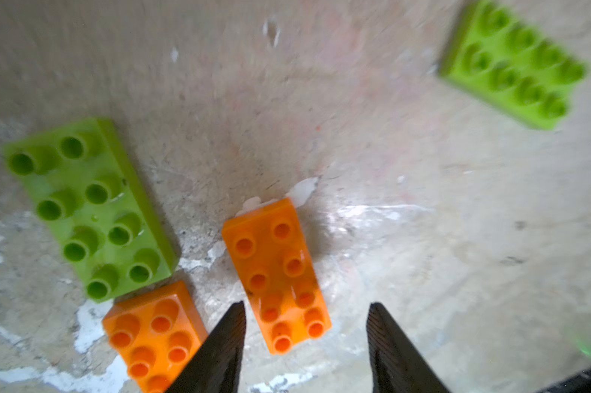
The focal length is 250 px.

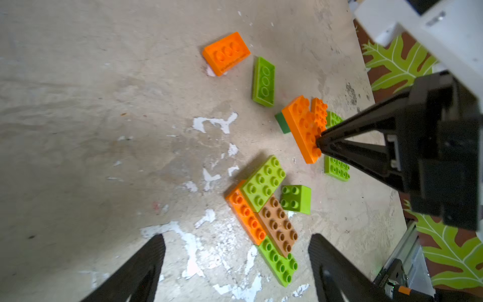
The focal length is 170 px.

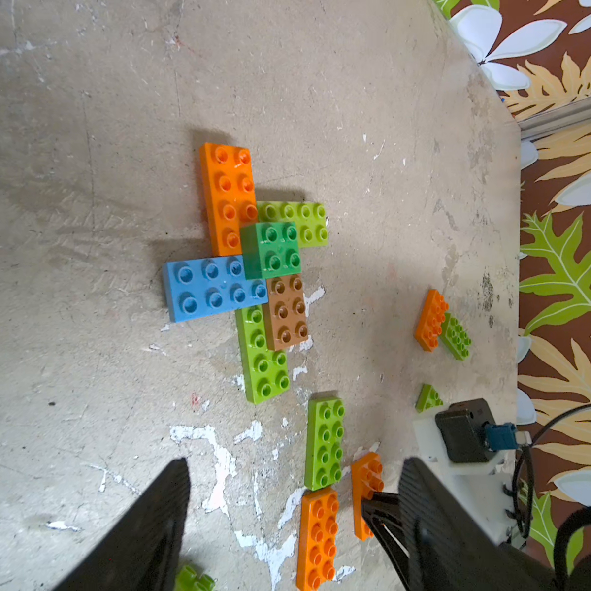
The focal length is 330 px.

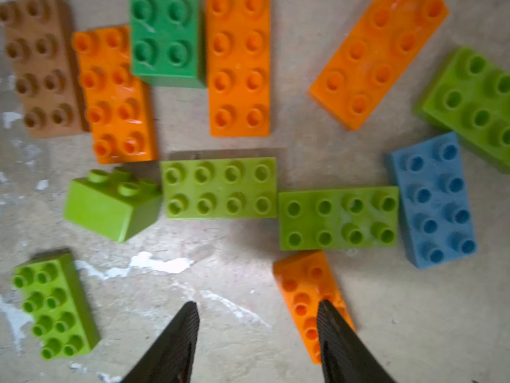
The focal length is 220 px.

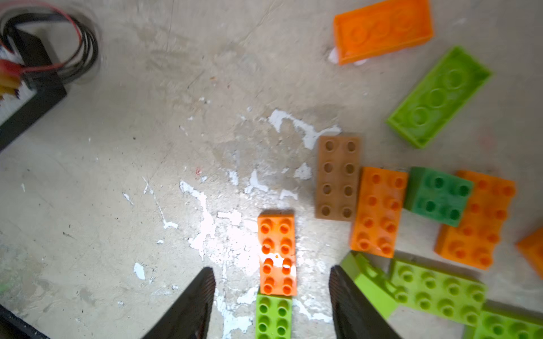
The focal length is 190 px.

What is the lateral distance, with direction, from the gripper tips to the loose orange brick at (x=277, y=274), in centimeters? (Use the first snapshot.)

1.3 centimeters to the left, roughly.

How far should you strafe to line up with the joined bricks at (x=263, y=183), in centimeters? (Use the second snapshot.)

Something like 2.8 centimeters to the right.

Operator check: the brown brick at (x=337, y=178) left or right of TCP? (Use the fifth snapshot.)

Right, as far as I can tell.

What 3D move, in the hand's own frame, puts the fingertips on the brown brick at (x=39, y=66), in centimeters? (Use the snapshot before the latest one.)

Estimate: 11.8 centimeters to the left, 9.2 centimeters up and 6.7 centimeters forward.

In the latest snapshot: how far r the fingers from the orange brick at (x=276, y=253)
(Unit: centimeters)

Distance is 7.1 centimeters.

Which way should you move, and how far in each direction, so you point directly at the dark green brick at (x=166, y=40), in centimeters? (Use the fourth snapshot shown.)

4.3 centimeters to the left and 10.1 centimeters up.

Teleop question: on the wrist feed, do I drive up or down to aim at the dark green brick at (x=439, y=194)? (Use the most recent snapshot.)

Go up to aim at the dark green brick at (x=439, y=194).

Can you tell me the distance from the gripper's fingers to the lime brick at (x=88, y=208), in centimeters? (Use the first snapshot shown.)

That's about 9.1 centimeters.

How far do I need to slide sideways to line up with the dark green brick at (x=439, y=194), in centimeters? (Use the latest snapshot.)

11.8 centimeters to the right.

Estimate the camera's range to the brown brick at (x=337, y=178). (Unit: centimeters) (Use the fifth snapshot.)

Its depth is about 15.2 centimeters.

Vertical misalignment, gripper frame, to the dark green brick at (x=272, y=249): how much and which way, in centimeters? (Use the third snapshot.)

Looks like 1.7 centimeters up.

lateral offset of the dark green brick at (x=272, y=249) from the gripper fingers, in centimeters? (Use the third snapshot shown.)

Best guess: 1.7 centimeters to the left.

